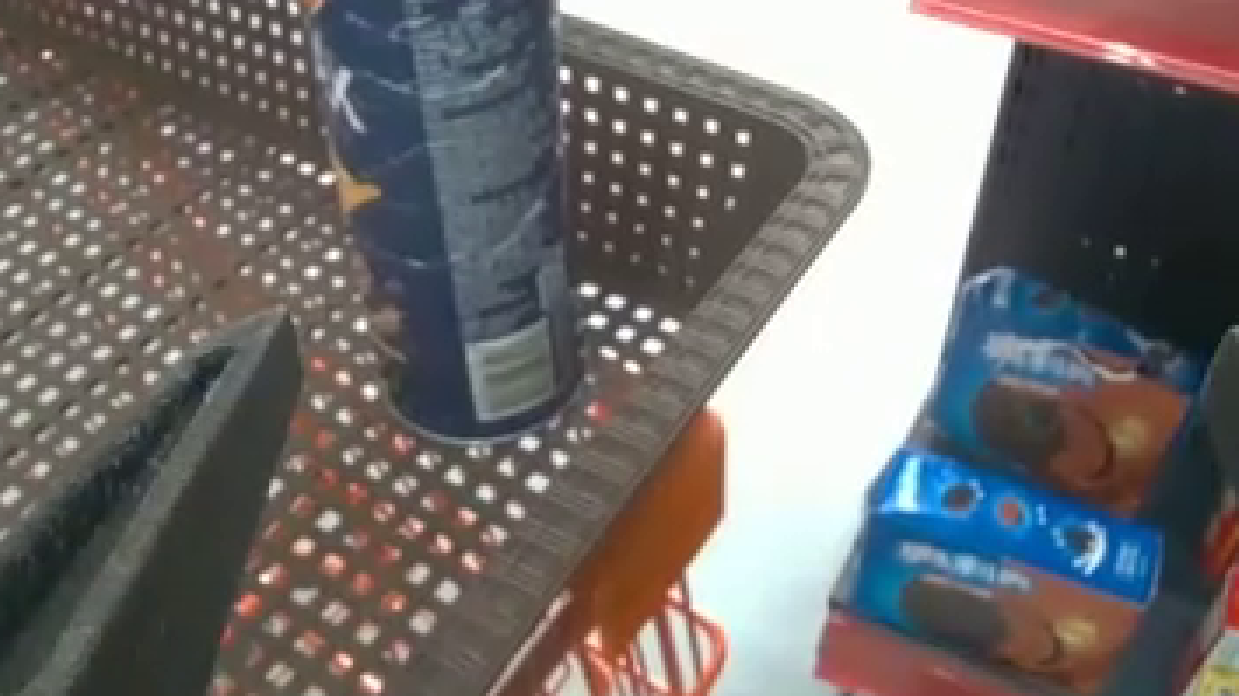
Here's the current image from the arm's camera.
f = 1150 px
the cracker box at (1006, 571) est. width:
13.9 centimeters.
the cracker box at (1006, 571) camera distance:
58.0 centimeters.
